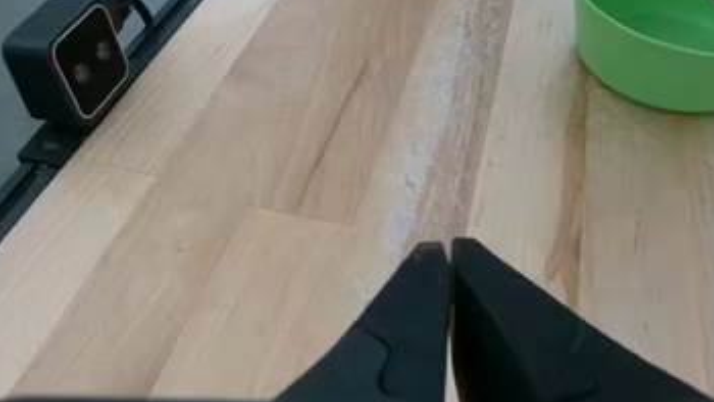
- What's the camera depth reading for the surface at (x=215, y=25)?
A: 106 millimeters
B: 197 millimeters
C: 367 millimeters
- C
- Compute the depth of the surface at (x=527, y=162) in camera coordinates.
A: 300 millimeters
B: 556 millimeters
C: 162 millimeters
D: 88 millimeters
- A
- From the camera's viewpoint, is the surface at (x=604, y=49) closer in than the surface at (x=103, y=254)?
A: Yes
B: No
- B
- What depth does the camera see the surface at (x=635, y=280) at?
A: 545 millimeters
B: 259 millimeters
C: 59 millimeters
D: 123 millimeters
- B
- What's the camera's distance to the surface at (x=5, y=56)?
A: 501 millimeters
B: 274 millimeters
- B
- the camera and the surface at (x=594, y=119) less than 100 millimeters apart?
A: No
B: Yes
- A
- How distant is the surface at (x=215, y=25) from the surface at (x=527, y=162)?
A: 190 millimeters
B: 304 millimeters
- A
